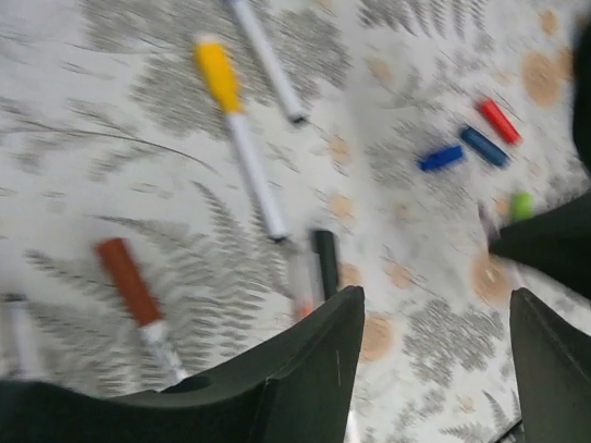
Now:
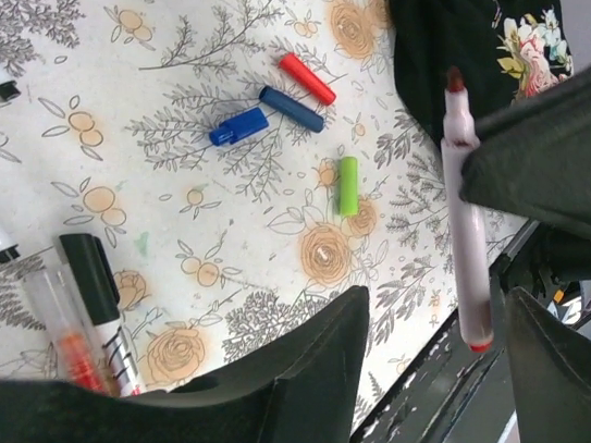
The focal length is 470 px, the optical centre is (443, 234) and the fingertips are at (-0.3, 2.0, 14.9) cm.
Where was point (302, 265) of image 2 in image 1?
[473, 282]
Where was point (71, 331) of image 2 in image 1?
[309, 304]
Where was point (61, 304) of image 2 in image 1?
[305, 282]
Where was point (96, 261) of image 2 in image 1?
[330, 252]
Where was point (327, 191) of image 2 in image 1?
[501, 221]
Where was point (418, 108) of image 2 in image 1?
[589, 154]
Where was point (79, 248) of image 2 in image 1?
[325, 242]
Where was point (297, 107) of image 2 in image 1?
[488, 145]
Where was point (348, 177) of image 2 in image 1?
[521, 211]
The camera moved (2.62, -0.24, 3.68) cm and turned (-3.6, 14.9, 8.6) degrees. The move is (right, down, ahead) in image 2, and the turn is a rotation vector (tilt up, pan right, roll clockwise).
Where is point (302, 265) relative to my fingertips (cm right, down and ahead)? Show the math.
In image 1: (473, 282)
Lens distortion: small
Corrected for the turn = (473, 282) rotated by (3.6, -14.9, -8.6) degrees = (355, 257)
Shift in x = 355 - 302 = 53 px
Pixels from centre = 355 - 443 = -88 px
Depth = (focal length * move right - pixels from centre * move ahead) / shift = (470 * 2.62 - (-88) * 3.68) / 53 = (1231.4 - (-323.84)) / 53 = 1555.24 / 53 = 29.3 cm
Right of the camera = (x - centre x) * depth / focal length = (302 - 443) * 29.3 / 470 = -8.8 cm
Down from the camera = (y - centre y) * depth / focal length = (265 - 234) * 29.3 / 470 = 1.9 cm
From the fingertips = (right, down, depth) - fingertips = (-8.8, 1.9, 29.3) - (-0.3, 2.0, 14.9) = (-8.5, -0.1, 14.4) cm
Between the fingers? no
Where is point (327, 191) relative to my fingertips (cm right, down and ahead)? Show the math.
In image 1: (501, 221)
Lens distortion: small
Corrected for the turn = (501, 221) rotated by (3.6, -14.9, -8.6) degrees = (374, 192)
Shift in x = 374 - 327 = 47 px
Pixels from centre = 374 - 443 = -69 px
Depth = (focal length * move right - pixels from centre * move ahead) / shift = (470 * 2.62 - (-69) * 3.68) / 47 = (1231.4 - (-253.92)) / 47 = 1485.32 / 47 = 31.6 cm
Right of the camera = (x - centre x) * depth / focal length = (327 - 443) * 31.6 / 470 = -7.8 cm
Down from the camera = (y - centre y) * depth / focal length = (191 - 234) * 31.6 / 470 = -2.9 cm
From the fingertips = (right, down, depth) - fingertips = (-7.8, -2.9, 31.6) - (-0.3, 2.0, 14.9) = (-7.5, -4.9, 16.7) cm
Between the fingers? no
